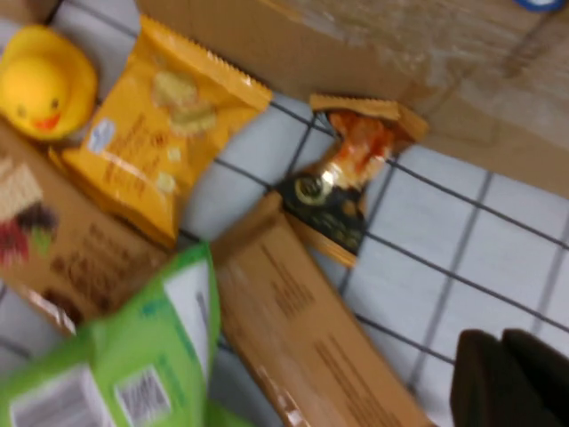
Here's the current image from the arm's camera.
| the rubber duck at (x=44, y=80) distance from the point at (x=496, y=263) | 23.6 cm |
| distance the small yellow packet at (x=156, y=124) to the brown bar at (x=311, y=338) | 12.3 cm |
| distance between the point at (x=412, y=328) and the point at (x=567, y=116) | 12.3 cm |
| depth of the point at (x=496, y=263) | 28.2 cm |
| the small yellow packet at (x=156, y=124) depth estimate | 25.5 cm |
| distance between the point at (x=300, y=363) and the point at (x=172, y=306) | 7.6 cm |
| the point at (x=310, y=342) ↔ the point at (x=201, y=142) distance | 10.8 cm |
